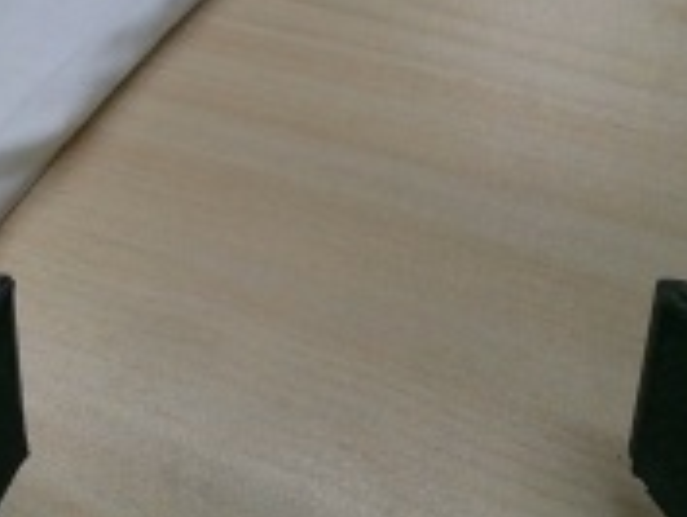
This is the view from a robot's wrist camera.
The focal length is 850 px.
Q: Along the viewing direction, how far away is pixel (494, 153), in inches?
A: 5.8 inches
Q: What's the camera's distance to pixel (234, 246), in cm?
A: 13.8 centimeters
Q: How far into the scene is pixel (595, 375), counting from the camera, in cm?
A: 12.2 centimeters
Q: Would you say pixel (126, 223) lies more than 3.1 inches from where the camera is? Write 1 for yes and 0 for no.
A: 1
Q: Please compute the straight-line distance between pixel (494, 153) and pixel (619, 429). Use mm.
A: 51 millimeters
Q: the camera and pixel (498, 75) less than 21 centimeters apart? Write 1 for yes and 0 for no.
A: 1
